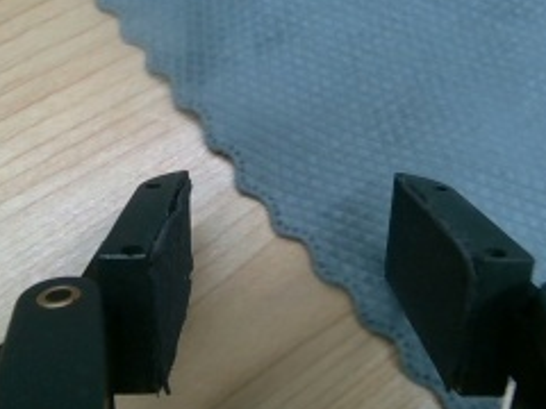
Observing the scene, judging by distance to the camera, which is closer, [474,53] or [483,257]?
[483,257]

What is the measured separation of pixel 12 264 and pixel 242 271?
51 mm

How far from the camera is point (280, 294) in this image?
109mm

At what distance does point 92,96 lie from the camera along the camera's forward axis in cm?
12.3

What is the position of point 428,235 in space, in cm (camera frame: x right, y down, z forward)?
(2.5, 0.5, 8.0)

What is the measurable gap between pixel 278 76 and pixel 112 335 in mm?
82

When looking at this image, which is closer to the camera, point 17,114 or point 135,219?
point 135,219

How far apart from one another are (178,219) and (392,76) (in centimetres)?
7.6

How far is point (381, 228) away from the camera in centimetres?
11.6

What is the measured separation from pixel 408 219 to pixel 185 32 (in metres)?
0.081

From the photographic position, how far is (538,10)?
141 mm

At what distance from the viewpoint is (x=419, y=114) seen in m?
0.127

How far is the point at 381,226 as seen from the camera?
116 millimetres

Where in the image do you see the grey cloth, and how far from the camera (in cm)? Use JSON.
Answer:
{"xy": [492, 60], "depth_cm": 13.4}

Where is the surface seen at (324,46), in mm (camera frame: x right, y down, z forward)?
(14, -43, 133)

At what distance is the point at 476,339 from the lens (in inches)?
2.84

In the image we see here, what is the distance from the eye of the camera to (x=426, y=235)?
3.20 inches

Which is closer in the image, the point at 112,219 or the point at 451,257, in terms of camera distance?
the point at 451,257
